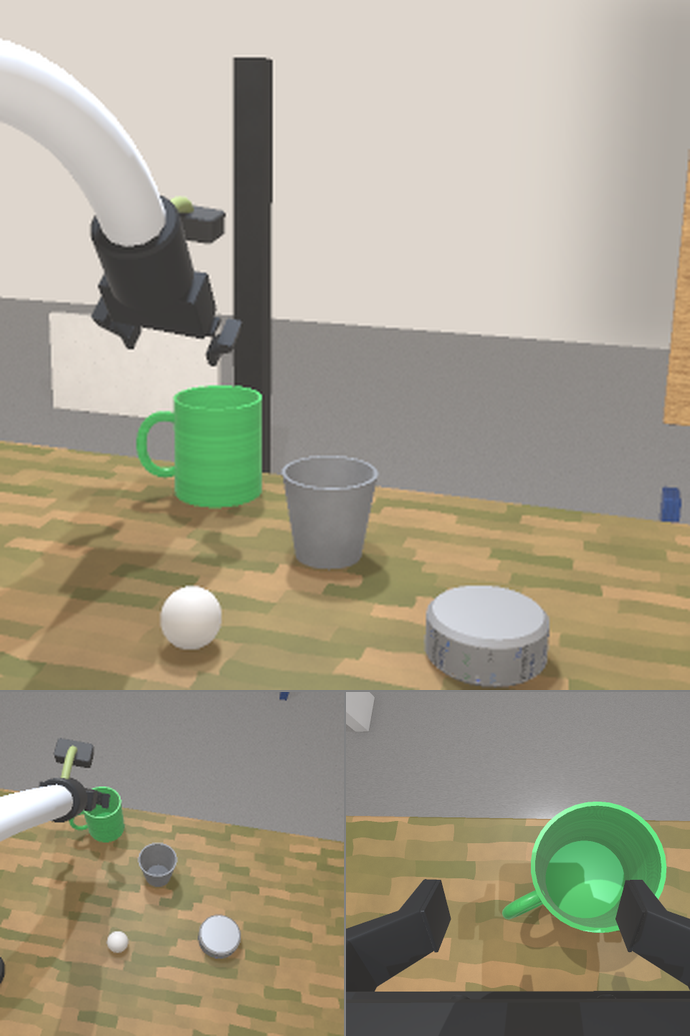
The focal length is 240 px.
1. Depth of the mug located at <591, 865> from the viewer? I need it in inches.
9.7 inches
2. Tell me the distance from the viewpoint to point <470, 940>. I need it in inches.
10.3 inches
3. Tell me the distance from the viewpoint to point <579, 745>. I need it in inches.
42.0 inches
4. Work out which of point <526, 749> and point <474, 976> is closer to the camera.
point <474, 976>
